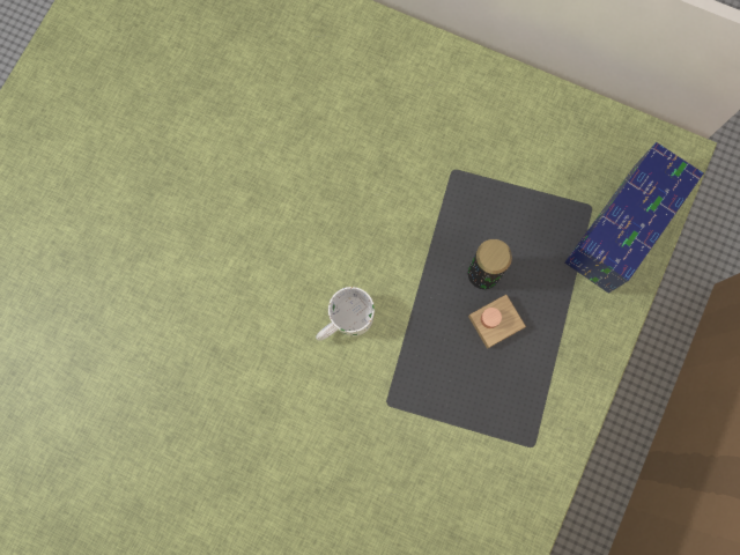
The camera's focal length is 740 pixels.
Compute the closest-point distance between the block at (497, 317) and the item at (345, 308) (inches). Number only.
6.1
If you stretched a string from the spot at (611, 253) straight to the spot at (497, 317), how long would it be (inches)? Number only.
7.7
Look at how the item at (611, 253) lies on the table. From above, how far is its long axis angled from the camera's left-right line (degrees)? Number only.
53
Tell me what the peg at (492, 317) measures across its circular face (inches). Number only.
1.2
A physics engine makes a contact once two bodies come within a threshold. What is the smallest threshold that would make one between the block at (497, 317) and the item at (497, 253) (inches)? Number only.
0.9
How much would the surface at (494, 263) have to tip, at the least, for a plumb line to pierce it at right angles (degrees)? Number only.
0
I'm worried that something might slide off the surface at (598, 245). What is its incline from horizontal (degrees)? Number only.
0
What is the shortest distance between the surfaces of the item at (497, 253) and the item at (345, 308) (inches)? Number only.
6.5
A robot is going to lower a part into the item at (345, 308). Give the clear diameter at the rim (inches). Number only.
2.6
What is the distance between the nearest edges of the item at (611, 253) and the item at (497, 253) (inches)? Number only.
4.3
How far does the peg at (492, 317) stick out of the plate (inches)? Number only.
1.0
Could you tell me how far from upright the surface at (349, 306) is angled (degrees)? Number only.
90
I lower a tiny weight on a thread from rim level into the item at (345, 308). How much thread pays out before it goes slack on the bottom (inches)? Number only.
2.7
